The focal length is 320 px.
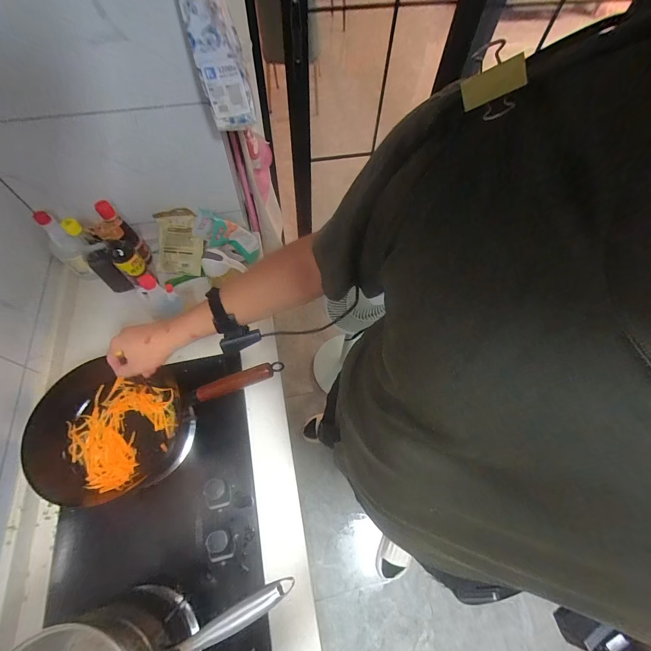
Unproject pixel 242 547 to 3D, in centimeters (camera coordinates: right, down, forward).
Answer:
(-17.1, 46.0, 65.3)

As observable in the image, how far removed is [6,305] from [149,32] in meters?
0.65

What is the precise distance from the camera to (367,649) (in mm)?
1230

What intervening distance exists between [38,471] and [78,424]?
0.384ft

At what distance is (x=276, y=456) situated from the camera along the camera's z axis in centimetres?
73.8

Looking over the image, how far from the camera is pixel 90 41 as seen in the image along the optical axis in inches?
25.98

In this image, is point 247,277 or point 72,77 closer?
point 247,277

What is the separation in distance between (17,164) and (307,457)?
1440 millimetres

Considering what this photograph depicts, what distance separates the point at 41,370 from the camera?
2.571 feet

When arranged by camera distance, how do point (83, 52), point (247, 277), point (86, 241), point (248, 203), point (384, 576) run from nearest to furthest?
point (247, 277), point (83, 52), point (86, 241), point (248, 203), point (384, 576)

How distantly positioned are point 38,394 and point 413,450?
90.5 cm

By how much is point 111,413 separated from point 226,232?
1.771 ft

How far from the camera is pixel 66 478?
0.61m

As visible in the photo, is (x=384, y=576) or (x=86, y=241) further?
(x=384, y=576)

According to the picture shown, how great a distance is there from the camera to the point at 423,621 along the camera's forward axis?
1281 mm

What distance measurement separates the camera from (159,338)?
49.9 centimetres

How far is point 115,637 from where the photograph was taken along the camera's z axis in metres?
0.45

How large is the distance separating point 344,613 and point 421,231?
1612mm

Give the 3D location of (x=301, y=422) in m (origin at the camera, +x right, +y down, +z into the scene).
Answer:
(-0.119, 0.489, 1.591)

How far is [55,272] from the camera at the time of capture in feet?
2.87

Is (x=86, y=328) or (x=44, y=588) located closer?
(x=44, y=588)

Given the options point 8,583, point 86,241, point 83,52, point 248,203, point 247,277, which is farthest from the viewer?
point 248,203

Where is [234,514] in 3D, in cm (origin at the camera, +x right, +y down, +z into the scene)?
(-19.5, 40.5, 67.8)
